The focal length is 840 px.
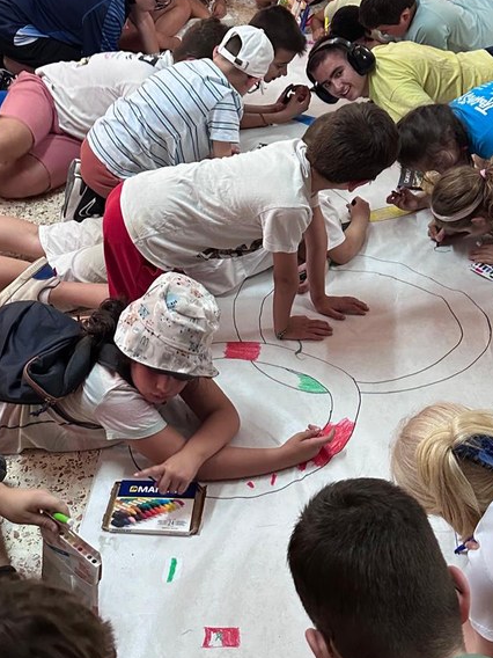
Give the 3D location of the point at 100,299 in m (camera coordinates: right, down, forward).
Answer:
(-0.36, -0.07, 2.09)

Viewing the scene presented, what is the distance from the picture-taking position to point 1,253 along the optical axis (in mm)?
2422

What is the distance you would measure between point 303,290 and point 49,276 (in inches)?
26.4

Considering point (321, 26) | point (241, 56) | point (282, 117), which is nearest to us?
point (241, 56)

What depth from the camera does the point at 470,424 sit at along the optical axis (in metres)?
1.28

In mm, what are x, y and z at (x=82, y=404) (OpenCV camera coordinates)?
(-320, 147, 1676)

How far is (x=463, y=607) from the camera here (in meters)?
1.05

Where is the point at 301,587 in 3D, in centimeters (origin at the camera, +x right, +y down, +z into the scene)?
(6, 29, 96)

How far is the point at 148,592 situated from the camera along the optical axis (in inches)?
61.1

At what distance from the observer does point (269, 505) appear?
1711mm

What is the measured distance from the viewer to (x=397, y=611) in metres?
0.90

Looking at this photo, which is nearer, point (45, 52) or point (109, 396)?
point (109, 396)

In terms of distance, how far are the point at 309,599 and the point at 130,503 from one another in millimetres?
812

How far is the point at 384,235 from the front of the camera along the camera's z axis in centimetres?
252

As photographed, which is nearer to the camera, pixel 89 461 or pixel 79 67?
pixel 89 461

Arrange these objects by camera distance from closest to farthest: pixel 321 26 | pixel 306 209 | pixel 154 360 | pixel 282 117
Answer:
pixel 154 360 → pixel 306 209 → pixel 282 117 → pixel 321 26

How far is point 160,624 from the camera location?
150 centimetres

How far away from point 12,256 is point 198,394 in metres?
0.90

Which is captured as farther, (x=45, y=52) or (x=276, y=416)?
(x=45, y=52)

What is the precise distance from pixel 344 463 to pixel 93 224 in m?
0.99

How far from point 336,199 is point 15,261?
961 millimetres

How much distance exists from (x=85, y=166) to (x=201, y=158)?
1.12 ft

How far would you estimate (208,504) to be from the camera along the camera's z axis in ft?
5.65
